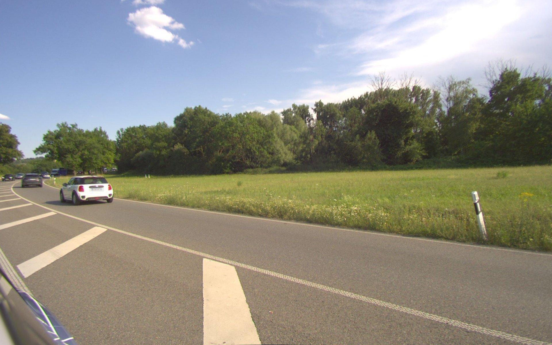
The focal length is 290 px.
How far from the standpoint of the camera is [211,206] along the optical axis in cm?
1223

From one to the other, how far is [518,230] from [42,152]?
97.1 m

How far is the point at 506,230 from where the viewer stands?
6.14 m

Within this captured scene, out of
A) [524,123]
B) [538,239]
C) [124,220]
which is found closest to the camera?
[538,239]

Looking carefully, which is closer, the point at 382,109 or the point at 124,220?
the point at 124,220

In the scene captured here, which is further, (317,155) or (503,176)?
(317,155)

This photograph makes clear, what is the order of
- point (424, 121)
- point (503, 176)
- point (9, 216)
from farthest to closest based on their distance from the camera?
point (424, 121) → point (503, 176) → point (9, 216)

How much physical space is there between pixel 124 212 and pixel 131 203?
407 centimetres

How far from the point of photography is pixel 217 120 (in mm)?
71603

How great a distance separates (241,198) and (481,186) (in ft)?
31.9

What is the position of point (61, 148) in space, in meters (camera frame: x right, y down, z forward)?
(-57.07, -6.10, 77.87)

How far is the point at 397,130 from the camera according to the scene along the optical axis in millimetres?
49383

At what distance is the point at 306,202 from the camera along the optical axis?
10.6m

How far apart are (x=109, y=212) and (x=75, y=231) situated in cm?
388

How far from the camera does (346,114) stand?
6327cm

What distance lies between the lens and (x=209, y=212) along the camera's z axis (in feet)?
36.8

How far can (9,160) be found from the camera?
2797 inches

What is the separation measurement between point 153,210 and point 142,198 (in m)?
5.26

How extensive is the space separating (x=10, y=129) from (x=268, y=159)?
62623 mm

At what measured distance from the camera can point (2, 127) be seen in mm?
68062

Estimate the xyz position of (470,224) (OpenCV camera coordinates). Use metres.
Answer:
(4.70, 1.22, 6.78)

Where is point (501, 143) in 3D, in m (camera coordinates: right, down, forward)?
(29.66, -3.58, 37.08)

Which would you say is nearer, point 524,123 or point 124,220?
point 124,220
